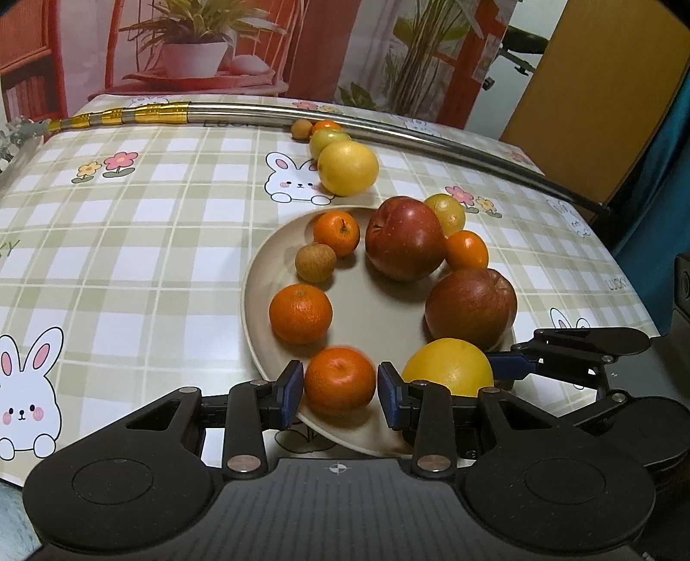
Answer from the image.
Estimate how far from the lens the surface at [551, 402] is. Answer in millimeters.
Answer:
218
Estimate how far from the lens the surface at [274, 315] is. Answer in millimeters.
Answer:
178
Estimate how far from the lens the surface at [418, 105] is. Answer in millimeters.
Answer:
717
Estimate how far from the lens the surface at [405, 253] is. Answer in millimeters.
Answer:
214
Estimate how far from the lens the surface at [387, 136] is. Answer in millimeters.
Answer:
404
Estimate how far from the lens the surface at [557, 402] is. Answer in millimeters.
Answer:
219
